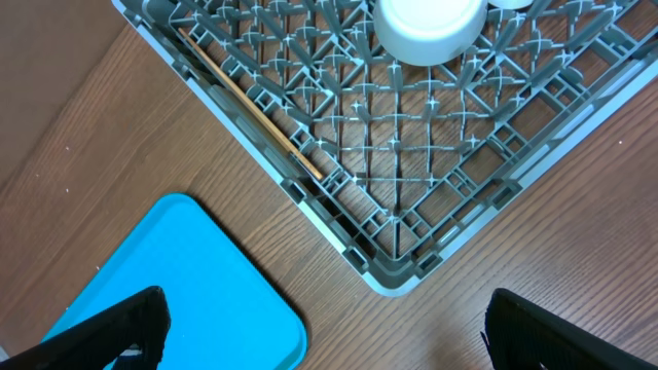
> gripper to the large grey plastic dish rack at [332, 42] move?? left right up down fwd back
0.5 centimetres right, 5.9 centimetres up and 38.1 centimetres forward from the fingertips.
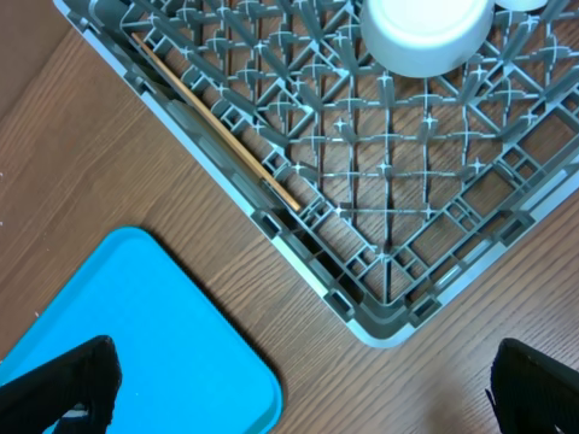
> gripper to the large grey plastic dish rack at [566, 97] move?? left right up down fwd back
23.9 centimetres right, 2.2 centimetres up and 30.0 centimetres forward from the fingertips.
